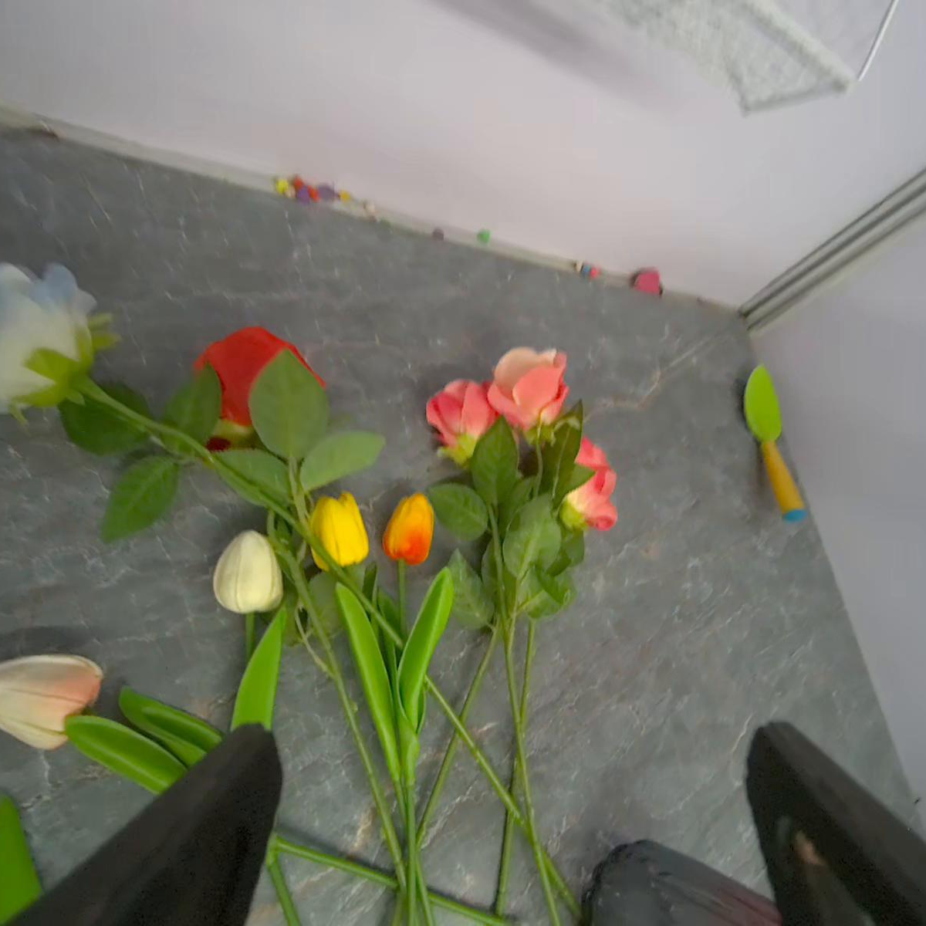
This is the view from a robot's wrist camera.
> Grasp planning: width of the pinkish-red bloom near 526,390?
64 mm
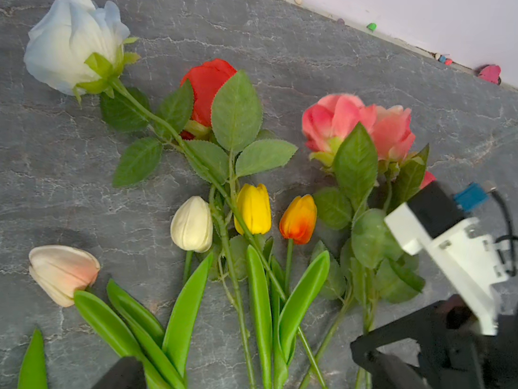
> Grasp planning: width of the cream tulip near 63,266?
44 mm
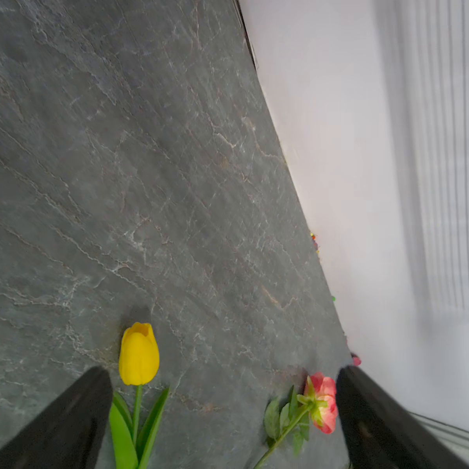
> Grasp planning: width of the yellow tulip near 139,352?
32 mm
